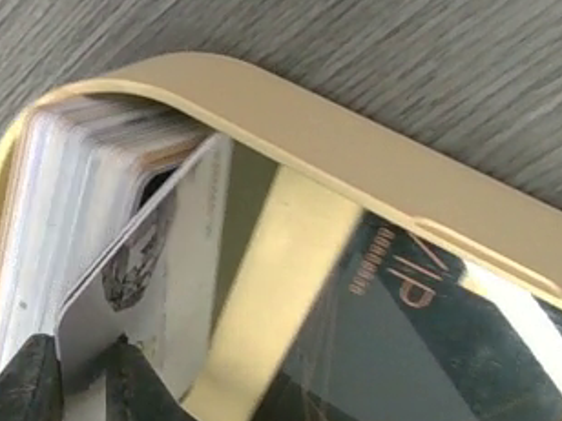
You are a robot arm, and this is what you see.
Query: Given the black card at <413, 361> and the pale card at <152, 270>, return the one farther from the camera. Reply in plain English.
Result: Of the black card at <413, 361> and the pale card at <152, 270>, the camera is farther from the black card.
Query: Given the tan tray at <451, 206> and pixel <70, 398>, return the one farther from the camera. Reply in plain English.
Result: Of the tan tray at <451, 206> and pixel <70, 398>, the camera is farther from the tan tray at <451, 206>.
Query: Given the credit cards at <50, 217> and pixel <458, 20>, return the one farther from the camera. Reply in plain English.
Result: Of the credit cards at <50, 217> and pixel <458, 20>, the camera is farther from pixel <458, 20>.
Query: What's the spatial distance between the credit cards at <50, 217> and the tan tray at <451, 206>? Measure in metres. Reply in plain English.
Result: The distance separating the credit cards at <50, 217> and the tan tray at <451, 206> is roughly 0.072 metres.
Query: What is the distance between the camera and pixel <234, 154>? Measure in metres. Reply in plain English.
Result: Along the camera's viewing axis, pixel <234, 154> is 0.184 metres out.
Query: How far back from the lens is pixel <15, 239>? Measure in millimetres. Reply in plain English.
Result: Pixel <15, 239> sits 145 millimetres from the camera.
